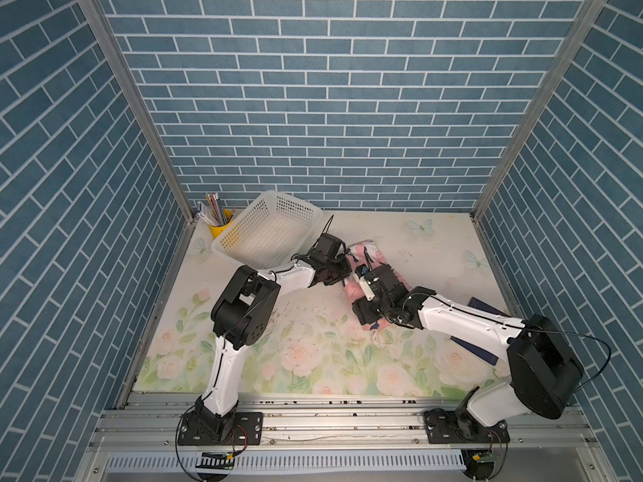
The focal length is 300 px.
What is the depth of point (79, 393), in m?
0.695
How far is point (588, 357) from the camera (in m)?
0.754
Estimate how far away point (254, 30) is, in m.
0.771
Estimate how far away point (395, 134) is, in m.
0.990
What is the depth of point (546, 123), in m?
0.899
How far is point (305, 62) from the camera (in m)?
0.827
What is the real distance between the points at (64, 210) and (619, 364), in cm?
127.3
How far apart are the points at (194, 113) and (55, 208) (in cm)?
47.6
